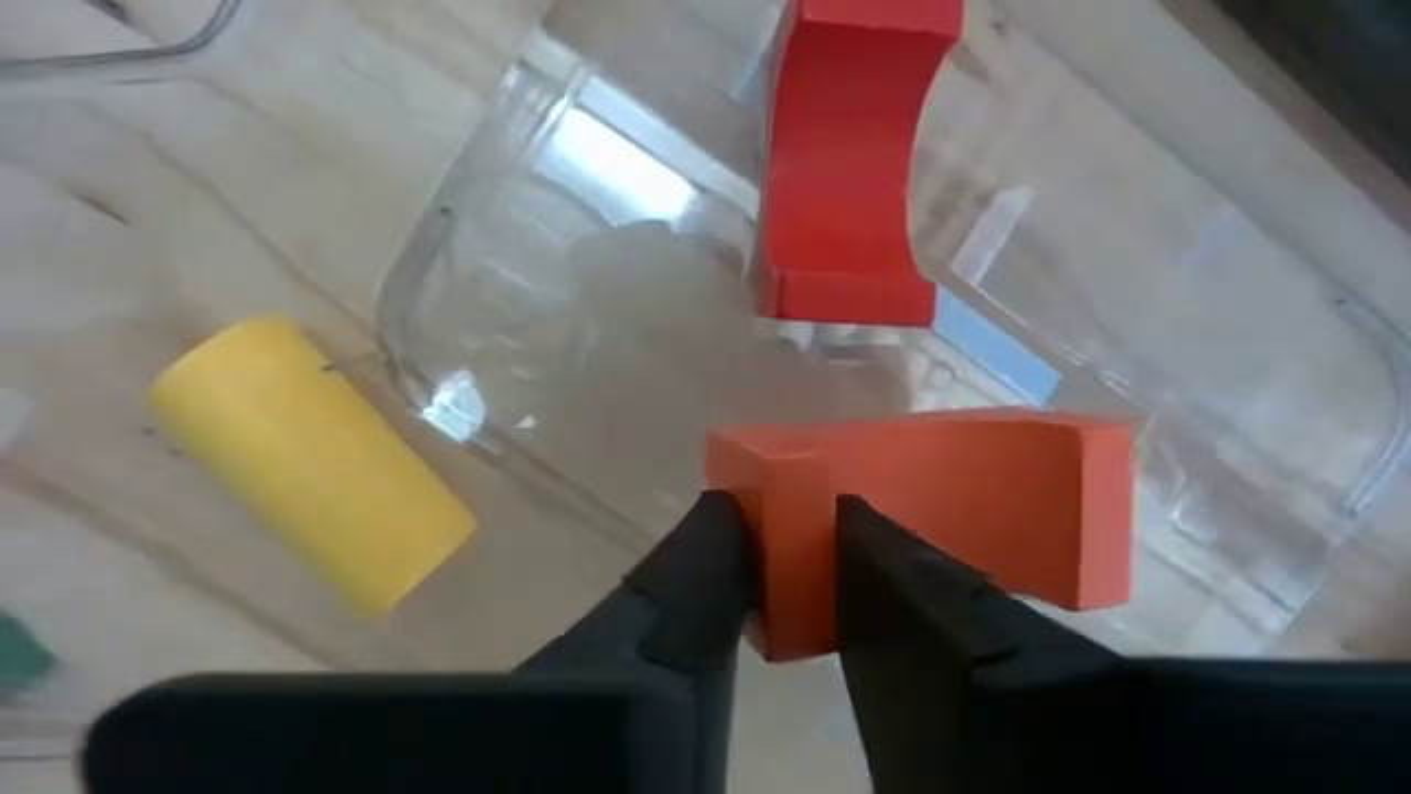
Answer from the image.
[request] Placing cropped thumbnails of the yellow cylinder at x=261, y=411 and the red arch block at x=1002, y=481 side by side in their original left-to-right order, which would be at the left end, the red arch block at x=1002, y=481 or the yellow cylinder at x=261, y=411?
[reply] the yellow cylinder
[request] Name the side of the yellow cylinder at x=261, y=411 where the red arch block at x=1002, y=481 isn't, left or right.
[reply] left
